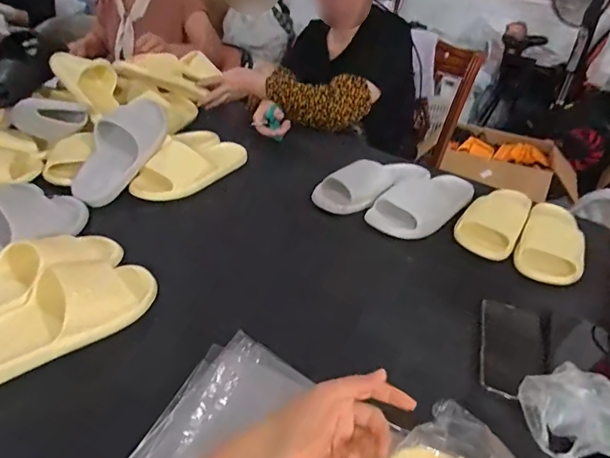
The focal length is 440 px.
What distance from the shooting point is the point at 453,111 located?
1.542m

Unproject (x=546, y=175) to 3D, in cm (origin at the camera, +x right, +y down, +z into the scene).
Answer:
(119.3, -26.2, 218.4)

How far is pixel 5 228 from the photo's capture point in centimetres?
63.2

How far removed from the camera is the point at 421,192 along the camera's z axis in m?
0.847

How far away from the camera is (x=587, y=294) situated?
687mm

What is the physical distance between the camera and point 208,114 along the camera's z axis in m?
1.186

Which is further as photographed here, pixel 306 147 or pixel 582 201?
pixel 582 201

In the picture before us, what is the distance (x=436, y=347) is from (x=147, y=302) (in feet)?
1.238

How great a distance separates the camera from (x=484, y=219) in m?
0.783

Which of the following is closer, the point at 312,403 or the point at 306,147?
the point at 312,403

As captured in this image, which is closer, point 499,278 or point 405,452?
point 405,452

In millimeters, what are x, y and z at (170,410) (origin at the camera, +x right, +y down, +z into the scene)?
(-134, 181, 439)

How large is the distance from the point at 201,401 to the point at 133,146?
568mm

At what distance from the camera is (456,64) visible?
1.504 meters

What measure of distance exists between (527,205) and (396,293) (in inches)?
15.58

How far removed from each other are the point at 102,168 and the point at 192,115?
1.282 ft

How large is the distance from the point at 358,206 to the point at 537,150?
211.3 cm

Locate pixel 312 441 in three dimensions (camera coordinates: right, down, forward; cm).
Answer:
(0.6, 18.2, 37.9)

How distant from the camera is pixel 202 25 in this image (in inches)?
64.75

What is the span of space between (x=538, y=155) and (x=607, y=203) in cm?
43.0

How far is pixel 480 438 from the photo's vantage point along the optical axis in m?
0.409

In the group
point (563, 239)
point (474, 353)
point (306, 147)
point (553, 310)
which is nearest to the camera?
point (474, 353)

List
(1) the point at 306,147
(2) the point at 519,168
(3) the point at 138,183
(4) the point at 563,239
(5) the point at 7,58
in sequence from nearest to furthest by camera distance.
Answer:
(4) the point at 563,239
(3) the point at 138,183
(5) the point at 7,58
(1) the point at 306,147
(2) the point at 519,168
